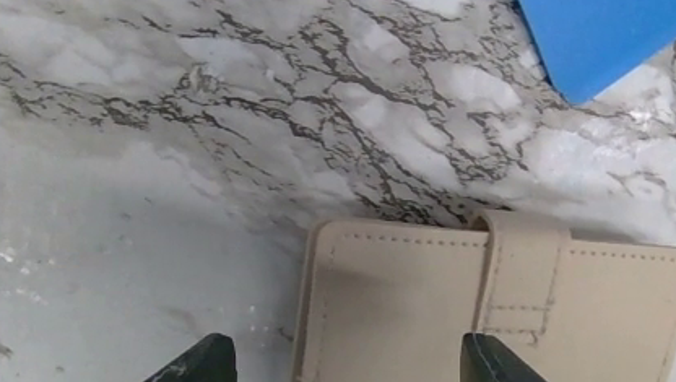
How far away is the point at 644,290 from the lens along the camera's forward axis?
181 millimetres

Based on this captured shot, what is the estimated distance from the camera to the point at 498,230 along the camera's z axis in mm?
169

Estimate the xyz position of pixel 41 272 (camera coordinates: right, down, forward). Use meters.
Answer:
(-0.070, 0.020, 0.171)

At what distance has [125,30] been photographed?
163 mm

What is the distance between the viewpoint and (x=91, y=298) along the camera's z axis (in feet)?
0.574

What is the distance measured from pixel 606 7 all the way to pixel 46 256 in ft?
0.499

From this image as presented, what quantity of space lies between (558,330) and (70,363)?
12.5 centimetres

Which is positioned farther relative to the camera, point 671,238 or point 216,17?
point 671,238

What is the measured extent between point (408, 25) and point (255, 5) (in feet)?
0.121

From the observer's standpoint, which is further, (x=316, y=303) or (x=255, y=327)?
(x=255, y=327)

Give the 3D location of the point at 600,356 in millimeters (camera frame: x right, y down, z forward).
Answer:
(72, 45, 184)

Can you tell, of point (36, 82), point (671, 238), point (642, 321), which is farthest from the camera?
point (671, 238)

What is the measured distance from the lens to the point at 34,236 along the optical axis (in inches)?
6.65

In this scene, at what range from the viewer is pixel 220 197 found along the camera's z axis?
17.5 cm

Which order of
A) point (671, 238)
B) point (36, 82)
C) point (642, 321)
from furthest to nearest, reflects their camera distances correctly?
point (671, 238)
point (642, 321)
point (36, 82)

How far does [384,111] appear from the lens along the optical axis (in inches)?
7.02

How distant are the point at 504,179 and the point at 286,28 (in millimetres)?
69

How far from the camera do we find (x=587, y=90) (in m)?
0.187

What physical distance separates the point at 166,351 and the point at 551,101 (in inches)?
4.74

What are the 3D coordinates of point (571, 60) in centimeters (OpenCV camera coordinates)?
(6.1, -3.4, 18.3)

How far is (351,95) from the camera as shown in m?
0.176

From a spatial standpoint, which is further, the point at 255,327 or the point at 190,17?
the point at 255,327

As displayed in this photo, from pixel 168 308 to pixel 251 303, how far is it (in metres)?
0.021
